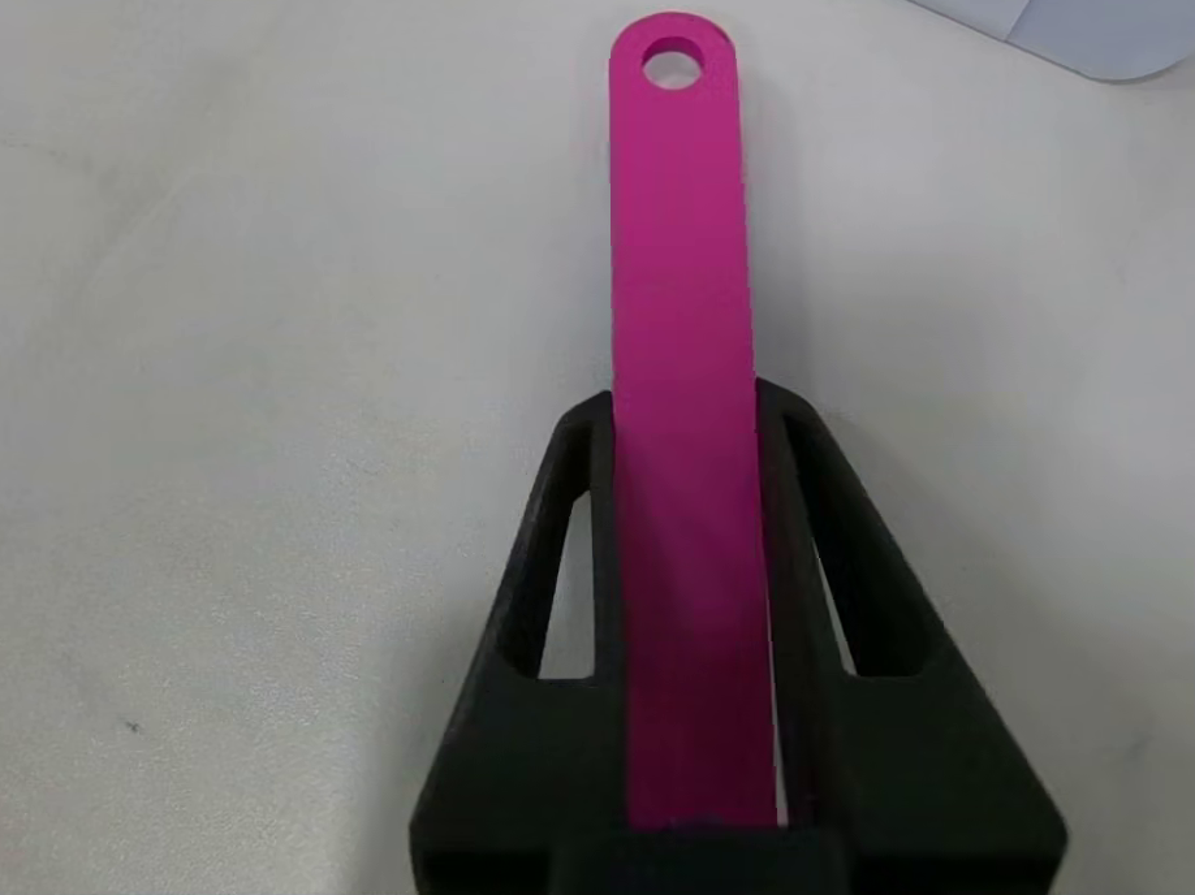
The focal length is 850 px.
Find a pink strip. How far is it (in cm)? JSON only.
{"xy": [678, 237], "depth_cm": 12.4}
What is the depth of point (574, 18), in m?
0.146
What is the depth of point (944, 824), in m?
0.070
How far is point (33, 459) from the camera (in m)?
0.127
